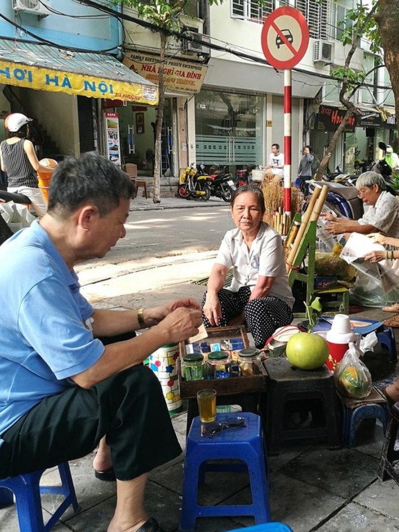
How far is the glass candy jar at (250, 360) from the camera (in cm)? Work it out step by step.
Edges: (249, 348), (249, 375)
Physical span across the line of sight: about 13.2 cm
Span in pixels = 375 - 348 = 27 px
Focal length: about 510 px
Distance from the camera = focal length * physical span / span in pixels = 510 * 13.2 / 27 = 249.3 cm
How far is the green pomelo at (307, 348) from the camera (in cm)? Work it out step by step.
Edges: (285, 352), (329, 352)
Physical span across the line of sight: about 20.5 cm
Span in pixels = 329 - 285 = 44 px
Distance from the camera = focal length * physical span / span in pixels = 510 * 20.5 / 44 = 237.6 cm
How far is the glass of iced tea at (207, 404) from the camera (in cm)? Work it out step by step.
Edges: (206, 389), (206, 423)
Physical span across the line of sight: about 13.7 cm
Span in pixels = 423 - 389 = 34 px
Distance from the camera = focal length * physical span / span in pixels = 510 * 13.7 / 34 = 205.5 cm
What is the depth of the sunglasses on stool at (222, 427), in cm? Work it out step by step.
Edges: (201, 432), (245, 422)
Physical span across the line of sight: about 17.9 cm
Span in pixels = sqrt((245 - 201)^2 + (432 - 422)^2) = 45 px
Distance from the camera = focal length * physical span / span in pixels = 510 * 17.9 / 45 = 202.9 cm
